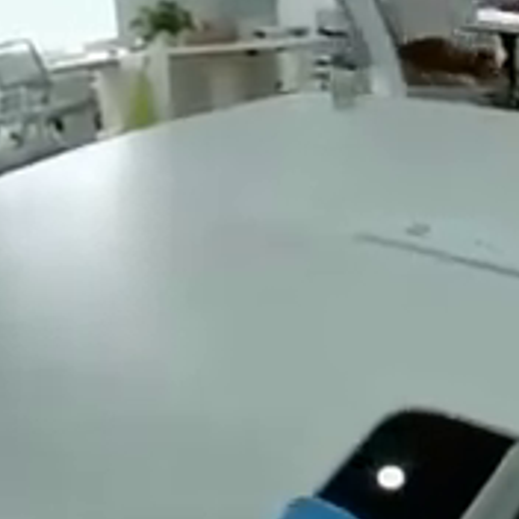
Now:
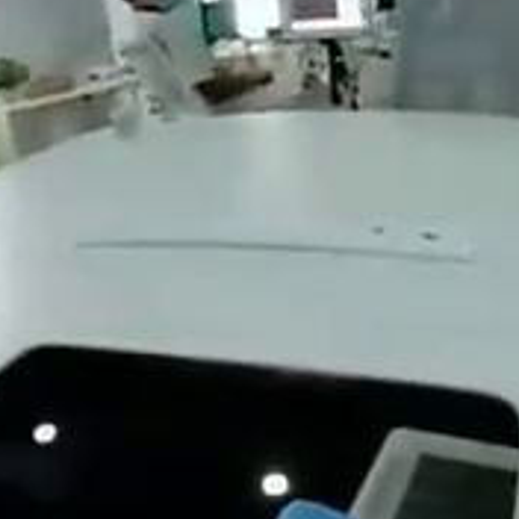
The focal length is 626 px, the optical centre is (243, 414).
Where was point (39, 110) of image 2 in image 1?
[200, 58]
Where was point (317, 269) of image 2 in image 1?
out of view
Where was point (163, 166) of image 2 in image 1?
[420, 150]
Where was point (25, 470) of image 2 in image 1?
out of view
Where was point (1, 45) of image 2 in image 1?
out of view
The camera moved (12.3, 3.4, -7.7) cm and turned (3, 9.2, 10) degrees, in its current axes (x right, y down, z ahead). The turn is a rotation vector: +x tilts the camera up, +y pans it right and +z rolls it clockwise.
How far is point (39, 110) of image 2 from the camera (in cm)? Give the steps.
Same point in image 1: (200, 58)
Lens distortion: too large to triangulate
Depth by eye ≈ 375.7 cm
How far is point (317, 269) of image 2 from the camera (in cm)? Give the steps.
Same point in image 1: out of view, so can't triangulate
Depth by eye ≈ 34.3 cm
